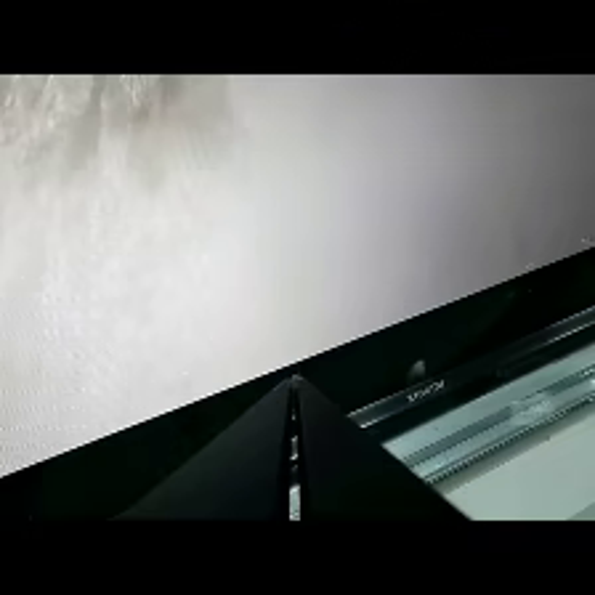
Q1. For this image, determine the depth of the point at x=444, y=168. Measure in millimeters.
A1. around 397 mm

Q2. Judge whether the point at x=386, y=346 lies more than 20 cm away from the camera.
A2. yes

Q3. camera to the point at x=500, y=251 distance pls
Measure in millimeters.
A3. around 418 mm

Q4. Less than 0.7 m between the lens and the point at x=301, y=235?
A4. yes

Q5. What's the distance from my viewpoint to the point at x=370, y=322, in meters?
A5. around 0.381 m

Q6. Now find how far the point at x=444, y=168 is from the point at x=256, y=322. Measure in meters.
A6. around 0.156 m

